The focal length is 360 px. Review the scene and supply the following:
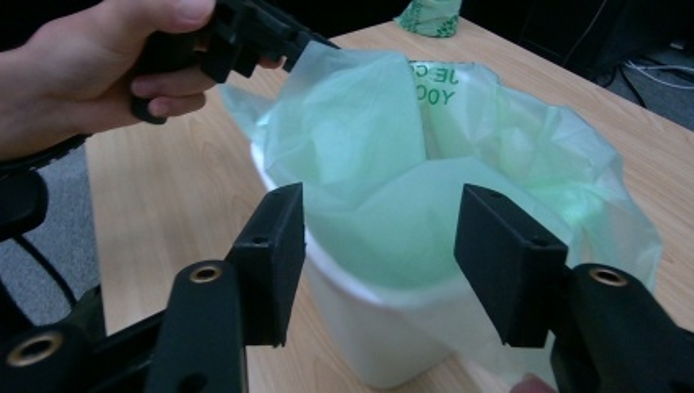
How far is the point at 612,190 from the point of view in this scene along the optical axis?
13.1 centimetres

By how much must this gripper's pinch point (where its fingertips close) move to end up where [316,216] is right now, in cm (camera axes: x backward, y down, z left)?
(-2.1, -0.1, 2.0)

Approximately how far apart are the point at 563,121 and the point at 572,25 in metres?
1.458

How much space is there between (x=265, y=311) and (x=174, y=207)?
30.8 cm

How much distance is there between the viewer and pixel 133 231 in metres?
0.326

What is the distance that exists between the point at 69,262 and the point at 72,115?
107.2cm

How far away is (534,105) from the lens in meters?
0.162

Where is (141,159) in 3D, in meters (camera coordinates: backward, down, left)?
(-0.392, -0.042, 0.226)

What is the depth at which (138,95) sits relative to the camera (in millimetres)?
214

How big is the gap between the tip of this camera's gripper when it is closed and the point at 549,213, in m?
0.058

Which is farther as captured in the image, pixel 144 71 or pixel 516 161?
pixel 144 71

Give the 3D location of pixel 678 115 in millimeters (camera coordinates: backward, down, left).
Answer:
(-1380, -321, -1301)

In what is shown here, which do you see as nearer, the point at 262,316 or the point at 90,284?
the point at 262,316

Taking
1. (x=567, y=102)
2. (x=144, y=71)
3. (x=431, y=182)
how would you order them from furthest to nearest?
(x=567, y=102), (x=144, y=71), (x=431, y=182)

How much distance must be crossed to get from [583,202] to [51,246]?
54.03 inches

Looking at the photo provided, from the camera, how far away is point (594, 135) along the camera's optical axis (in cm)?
14.1

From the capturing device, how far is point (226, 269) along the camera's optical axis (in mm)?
71

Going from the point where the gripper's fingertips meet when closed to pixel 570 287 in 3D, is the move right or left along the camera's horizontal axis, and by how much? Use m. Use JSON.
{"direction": "right", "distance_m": 0.034}

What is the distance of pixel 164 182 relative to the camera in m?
0.366

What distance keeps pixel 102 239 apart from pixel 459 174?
32.5cm

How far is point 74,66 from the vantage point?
0.188 meters

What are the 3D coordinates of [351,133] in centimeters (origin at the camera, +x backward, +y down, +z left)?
(-16.9, -3.0, -0.3)

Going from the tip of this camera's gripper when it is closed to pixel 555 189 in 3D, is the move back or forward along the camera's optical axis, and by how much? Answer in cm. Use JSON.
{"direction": "forward", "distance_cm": 2.6}

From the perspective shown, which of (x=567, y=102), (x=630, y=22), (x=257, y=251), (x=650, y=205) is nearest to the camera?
(x=257, y=251)

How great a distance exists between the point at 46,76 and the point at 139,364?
0.201 meters

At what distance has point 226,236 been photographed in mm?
318

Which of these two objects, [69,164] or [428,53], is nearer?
[428,53]
